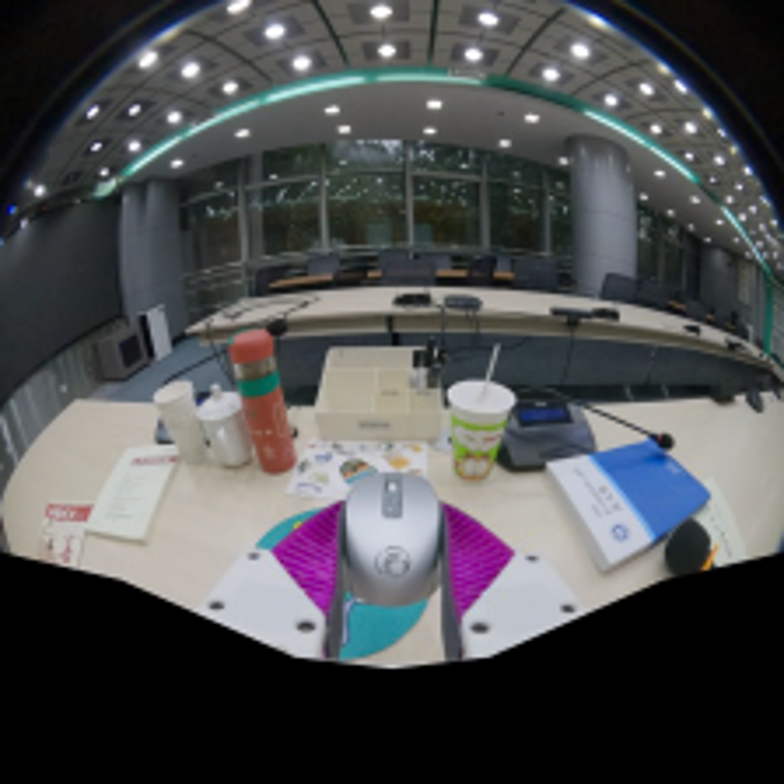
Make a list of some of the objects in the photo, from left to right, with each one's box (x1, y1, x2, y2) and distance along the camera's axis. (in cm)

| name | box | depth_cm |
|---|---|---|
| white paper cup | [154, 382, 206, 466] | 41.2 |
| white ceramic mug | [196, 385, 252, 469] | 41.7 |
| red thermos bottle | [231, 329, 298, 472] | 37.9 |
| teal mouse pad | [256, 511, 427, 662] | 23.8 |
| sticker sheet | [287, 441, 427, 500] | 47.0 |
| beige desk organizer | [315, 346, 441, 441] | 55.3 |
| white paper cup | [448, 382, 514, 480] | 36.7 |
| black conference microphone | [550, 308, 620, 326] | 143.6 |

